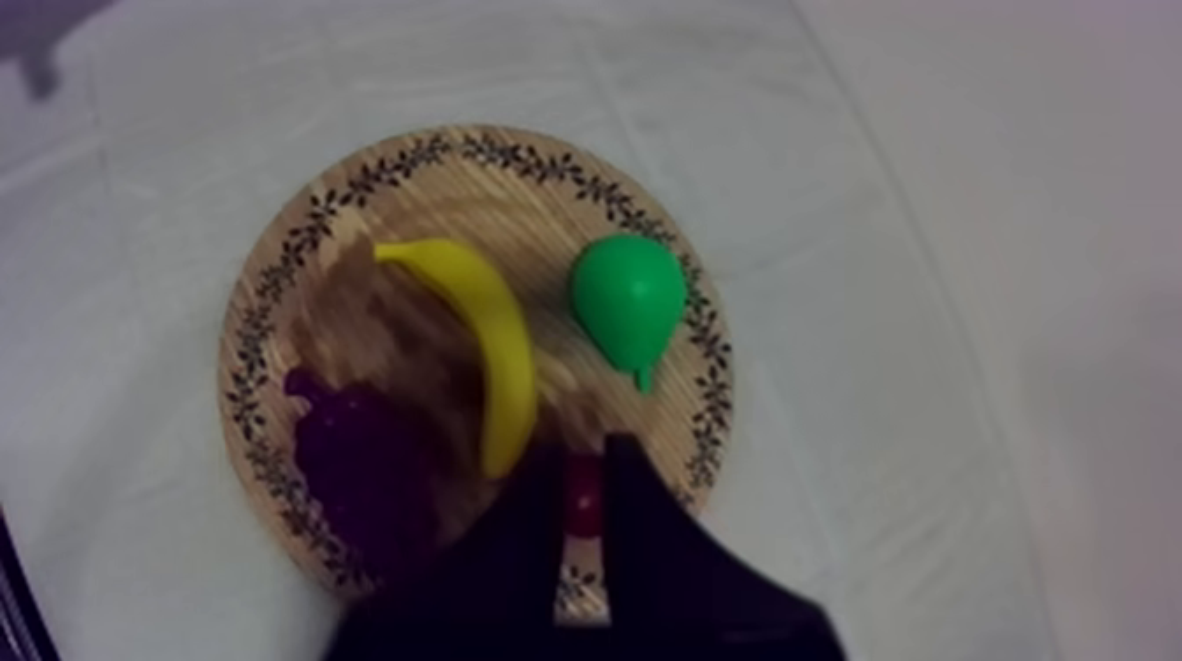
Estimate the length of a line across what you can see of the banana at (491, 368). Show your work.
True size ~ 12.4 cm
Endpoints: (426, 240), (527, 439)
Apparent size = sqrt((527 - 426)**2 + (439 - 240)**2) = 223 px
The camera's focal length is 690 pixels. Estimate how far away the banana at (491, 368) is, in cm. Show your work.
Depth = focal length * true size / apparent size = 690 * 12.4 / 223 = 38.4 cm
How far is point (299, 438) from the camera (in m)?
0.315
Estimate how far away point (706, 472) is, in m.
0.405
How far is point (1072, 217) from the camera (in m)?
0.404
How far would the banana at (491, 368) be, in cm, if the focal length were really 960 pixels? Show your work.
Depth = focal length * true size / apparent size = 960 * 12.4 / 223 = 53.4 cm
